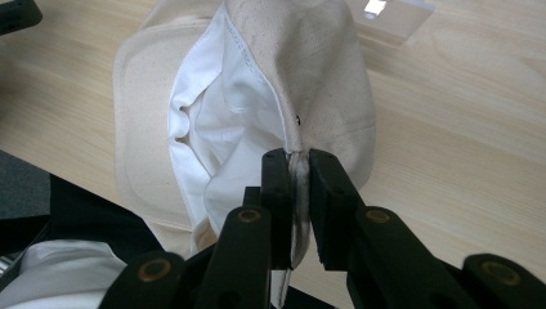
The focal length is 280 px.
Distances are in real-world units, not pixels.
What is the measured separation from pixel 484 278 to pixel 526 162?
234 millimetres

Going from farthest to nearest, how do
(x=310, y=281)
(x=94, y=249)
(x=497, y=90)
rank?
(x=94, y=249) → (x=310, y=281) → (x=497, y=90)

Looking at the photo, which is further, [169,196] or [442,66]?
[169,196]

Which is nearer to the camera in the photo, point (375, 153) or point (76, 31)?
point (375, 153)

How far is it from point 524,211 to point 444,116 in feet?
0.329

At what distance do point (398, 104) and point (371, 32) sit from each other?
0.065 metres

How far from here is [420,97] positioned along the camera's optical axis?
232 millimetres

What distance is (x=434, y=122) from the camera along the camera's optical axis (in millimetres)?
232

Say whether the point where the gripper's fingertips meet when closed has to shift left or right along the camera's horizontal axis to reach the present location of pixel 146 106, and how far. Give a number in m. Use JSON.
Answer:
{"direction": "left", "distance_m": 0.131}

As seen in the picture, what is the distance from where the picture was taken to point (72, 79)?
11.69 inches

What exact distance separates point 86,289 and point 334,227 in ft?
1.183

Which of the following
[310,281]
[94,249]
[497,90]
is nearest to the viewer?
[497,90]

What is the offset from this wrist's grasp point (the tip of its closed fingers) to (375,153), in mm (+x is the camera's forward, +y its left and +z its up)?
(132, -81, 7)

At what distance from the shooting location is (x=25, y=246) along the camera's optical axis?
0.404m

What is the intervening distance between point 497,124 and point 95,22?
385mm

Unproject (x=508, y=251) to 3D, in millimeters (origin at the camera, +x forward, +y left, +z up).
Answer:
(232, -196, -81)

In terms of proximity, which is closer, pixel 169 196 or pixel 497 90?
pixel 497 90

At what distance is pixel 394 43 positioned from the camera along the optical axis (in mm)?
231

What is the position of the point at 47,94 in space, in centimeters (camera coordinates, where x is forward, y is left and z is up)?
(30.5, 24.7, 6.5)

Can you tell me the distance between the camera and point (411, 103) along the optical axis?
0.234 meters

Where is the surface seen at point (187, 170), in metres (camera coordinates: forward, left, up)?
(0.249, 0.076, -0.015)

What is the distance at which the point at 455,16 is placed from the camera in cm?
22.1

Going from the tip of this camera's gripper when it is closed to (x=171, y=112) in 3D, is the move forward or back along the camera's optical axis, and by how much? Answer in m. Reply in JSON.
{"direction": "forward", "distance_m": 0.138}

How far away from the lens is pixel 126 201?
0.283m

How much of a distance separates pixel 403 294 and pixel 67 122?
14.14 inches

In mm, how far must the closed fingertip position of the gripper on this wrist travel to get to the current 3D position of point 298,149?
13

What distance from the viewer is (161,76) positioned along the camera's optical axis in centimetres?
26.3
